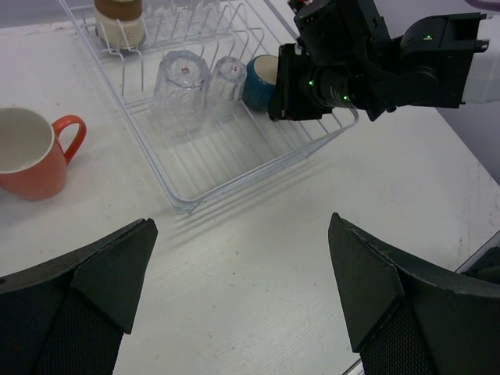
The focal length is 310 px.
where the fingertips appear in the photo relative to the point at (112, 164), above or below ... below
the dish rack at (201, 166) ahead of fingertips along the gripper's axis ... 26 cm
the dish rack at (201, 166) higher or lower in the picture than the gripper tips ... higher
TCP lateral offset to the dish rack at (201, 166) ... 7 cm to the left
